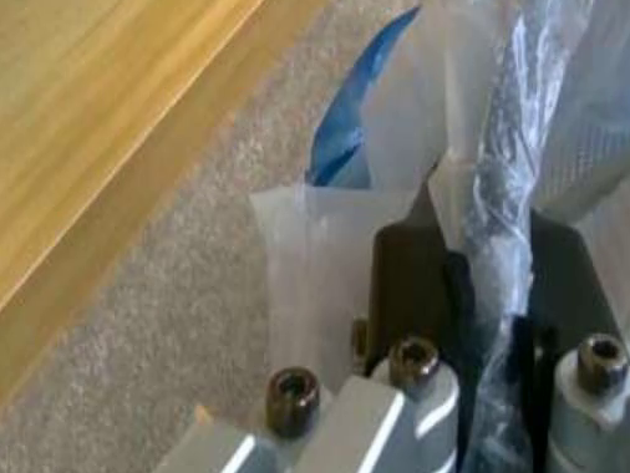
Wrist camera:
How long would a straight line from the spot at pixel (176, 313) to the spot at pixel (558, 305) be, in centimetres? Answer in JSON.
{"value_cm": 36.9}
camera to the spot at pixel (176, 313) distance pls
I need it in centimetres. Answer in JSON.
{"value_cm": 44.3}
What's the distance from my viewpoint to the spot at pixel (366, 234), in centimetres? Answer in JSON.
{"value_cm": 15.3}
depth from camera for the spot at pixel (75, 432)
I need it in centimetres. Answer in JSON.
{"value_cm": 40.9}
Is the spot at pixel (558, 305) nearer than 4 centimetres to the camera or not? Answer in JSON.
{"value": false}
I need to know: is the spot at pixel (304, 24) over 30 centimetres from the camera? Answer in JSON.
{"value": true}
